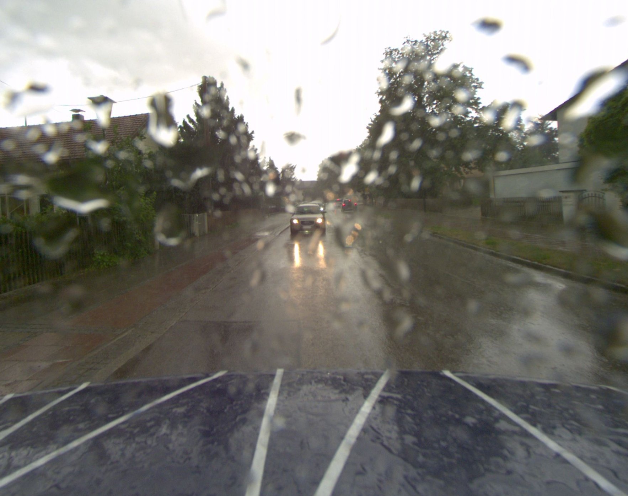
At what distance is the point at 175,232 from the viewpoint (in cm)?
1497

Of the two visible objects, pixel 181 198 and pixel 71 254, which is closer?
pixel 71 254

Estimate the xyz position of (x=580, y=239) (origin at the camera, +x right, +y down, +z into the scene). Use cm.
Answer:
(855, -36, 1159)

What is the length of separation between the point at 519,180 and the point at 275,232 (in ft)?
57.9

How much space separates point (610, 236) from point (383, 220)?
45.3 ft

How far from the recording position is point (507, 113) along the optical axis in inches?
1017

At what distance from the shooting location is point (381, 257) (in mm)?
9555

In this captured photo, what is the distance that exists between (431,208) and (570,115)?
41.0ft

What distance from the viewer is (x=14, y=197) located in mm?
14107

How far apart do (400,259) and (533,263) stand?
9.48ft

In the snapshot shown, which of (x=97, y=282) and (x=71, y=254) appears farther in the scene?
(x=97, y=282)

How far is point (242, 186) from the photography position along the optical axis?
23.3 m

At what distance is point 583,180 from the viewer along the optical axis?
799 inches

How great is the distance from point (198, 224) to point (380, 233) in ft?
27.9

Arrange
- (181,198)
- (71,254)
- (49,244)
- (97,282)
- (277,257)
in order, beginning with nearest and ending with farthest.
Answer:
(49,244), (71,254), (97,282), (277,257), (181,198)

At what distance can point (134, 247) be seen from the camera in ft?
29.3

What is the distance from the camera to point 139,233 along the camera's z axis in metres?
9.22

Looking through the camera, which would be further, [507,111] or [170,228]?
[507,111]

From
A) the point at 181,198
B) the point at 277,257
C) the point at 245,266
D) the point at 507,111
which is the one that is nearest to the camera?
the point at 245,266

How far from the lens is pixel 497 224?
52.3 ft

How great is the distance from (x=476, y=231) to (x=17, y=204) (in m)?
21.4

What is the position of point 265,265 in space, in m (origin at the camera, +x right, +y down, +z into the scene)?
(-1.37, 0.45, 8.70)

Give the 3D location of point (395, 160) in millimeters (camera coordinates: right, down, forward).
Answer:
(7313, -8152, 29997)
